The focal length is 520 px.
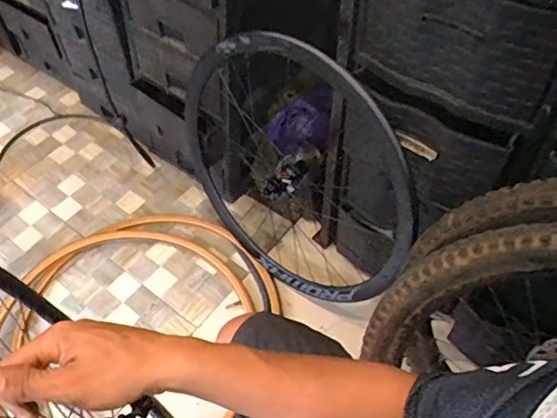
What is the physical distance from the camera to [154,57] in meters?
1.322

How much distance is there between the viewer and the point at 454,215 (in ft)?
2.676

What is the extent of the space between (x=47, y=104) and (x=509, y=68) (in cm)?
155.8

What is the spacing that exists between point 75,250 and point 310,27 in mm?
841

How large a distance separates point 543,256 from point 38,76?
1.817 m

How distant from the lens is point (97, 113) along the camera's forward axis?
177.2cm

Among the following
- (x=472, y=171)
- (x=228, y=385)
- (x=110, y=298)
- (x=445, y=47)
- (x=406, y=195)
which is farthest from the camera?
(x=110, y=298)

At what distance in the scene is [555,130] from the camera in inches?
29.68

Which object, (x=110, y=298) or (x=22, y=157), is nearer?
(x=110, y=298)

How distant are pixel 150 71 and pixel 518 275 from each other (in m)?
1.034

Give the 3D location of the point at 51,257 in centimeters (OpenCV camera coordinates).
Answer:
(-60.0, 12.8, 135.0)

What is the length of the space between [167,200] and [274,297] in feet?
1.493

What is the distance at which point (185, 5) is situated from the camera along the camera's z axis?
1120 mm

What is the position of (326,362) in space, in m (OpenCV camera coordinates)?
(0.040, 0.130, 0.440)

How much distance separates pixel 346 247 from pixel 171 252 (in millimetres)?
470

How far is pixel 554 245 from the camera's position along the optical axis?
0.677 meters

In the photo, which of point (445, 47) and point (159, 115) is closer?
point (445, 47)

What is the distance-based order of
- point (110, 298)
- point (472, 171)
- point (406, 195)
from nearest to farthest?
point (472, 171)
point (406, 195)
point (110, 298)

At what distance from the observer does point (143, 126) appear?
145.1 centimetres

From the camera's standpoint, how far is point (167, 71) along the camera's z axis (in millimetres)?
1327

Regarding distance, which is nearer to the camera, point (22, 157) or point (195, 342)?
point (195, 342)

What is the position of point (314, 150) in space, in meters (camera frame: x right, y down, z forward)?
(0.086, -0.142, 1.257)

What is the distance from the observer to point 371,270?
1.247 m
